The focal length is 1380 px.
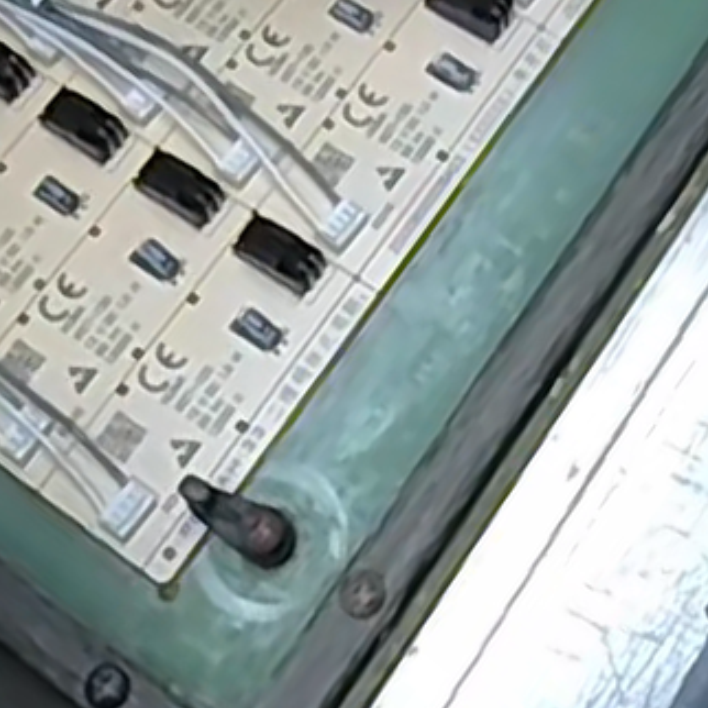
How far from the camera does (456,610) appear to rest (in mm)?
239

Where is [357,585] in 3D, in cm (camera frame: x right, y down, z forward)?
(0.1, 3.8, 23.6)

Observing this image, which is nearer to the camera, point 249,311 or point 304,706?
point 304,706

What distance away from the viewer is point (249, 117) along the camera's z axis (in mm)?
270

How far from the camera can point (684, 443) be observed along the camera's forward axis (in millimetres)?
241

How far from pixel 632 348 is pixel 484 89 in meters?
0.060

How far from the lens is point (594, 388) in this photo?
25.2cm

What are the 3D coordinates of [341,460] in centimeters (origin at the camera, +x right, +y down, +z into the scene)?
(-0.2, 1.9, 25.2)

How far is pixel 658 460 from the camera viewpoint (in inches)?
9.46

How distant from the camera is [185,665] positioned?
0.244 metres

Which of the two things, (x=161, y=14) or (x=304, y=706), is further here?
(x=161, y=14)

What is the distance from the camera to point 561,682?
23.0 centimetres

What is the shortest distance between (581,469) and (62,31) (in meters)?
0.134

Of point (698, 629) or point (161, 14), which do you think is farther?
point (161, 14)

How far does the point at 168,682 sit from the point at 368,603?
1.49 inches

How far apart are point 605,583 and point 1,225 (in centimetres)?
13.1

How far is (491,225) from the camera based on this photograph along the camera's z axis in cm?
26.3

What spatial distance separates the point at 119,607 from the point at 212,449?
0.031 meters

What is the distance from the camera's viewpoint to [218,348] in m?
0.259

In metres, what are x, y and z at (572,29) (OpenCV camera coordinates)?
(0.045, -0.066, 0.276)

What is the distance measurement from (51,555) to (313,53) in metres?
0.109
